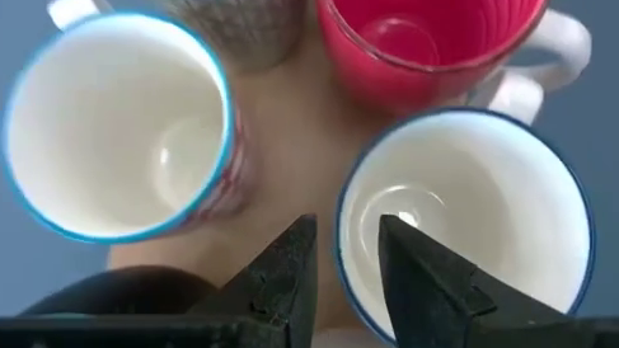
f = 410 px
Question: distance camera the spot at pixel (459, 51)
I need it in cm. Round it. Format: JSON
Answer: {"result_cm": 21}

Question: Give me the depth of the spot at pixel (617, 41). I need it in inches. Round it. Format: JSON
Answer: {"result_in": 10}

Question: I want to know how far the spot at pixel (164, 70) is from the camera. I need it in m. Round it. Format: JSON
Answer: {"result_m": 0.17}

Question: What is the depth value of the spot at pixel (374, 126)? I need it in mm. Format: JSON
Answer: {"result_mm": 251}

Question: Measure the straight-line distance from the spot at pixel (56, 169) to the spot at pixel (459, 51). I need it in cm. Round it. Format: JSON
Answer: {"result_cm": 19}

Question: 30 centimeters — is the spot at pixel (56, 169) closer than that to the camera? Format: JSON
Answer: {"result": true}

